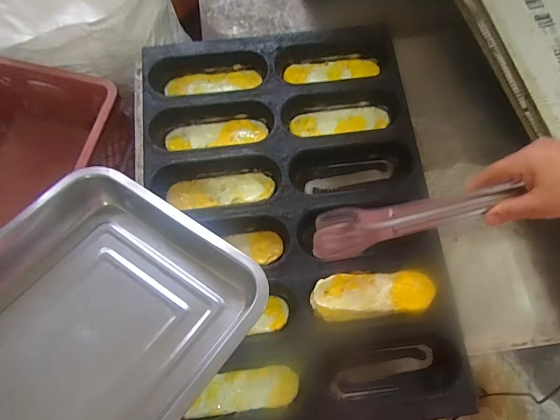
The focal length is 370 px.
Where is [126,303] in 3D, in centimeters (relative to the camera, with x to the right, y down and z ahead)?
(-15.3, 9.7, 38.2)

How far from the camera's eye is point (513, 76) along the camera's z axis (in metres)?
0.565

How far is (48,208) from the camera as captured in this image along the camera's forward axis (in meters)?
0.412

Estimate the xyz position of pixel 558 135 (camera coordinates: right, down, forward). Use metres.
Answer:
(0.395, -0.103, 0.513)

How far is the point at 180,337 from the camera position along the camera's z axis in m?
0.361

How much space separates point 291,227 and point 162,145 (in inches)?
9.88

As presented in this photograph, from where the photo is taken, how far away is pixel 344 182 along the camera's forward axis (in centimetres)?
59.1

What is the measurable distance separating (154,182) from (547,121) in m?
0.568

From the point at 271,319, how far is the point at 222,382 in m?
0.102

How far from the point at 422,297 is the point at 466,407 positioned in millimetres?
143

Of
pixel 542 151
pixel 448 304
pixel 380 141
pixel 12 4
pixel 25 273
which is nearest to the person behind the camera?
pixel 542 151

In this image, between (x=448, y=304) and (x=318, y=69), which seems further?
(x=318, y=69)

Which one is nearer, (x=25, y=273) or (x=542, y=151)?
(x=542, y=151)

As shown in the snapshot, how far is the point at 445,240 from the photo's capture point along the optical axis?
546 mm

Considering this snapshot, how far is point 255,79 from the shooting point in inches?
25.72

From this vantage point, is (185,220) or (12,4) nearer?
(185,220)

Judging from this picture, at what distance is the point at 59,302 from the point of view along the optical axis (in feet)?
1.269

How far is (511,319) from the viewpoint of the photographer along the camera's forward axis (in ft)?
1.647

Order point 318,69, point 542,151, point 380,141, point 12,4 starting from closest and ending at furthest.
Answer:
point 542,151, point 380,141, point 318,69, point 12,4

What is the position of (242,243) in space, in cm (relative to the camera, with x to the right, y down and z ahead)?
(-5.2, 5.1, 54.2)

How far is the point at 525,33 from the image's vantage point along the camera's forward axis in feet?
1.894

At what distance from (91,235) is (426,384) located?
17.32 inches

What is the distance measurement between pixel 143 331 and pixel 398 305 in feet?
1.025
